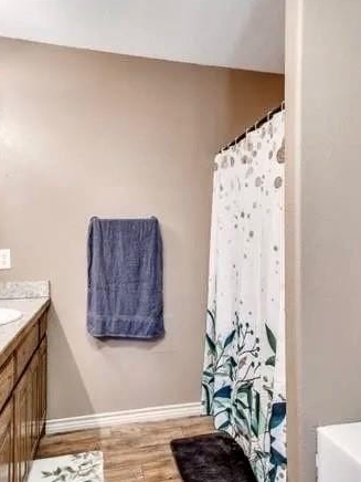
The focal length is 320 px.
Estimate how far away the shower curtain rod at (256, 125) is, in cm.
147.8
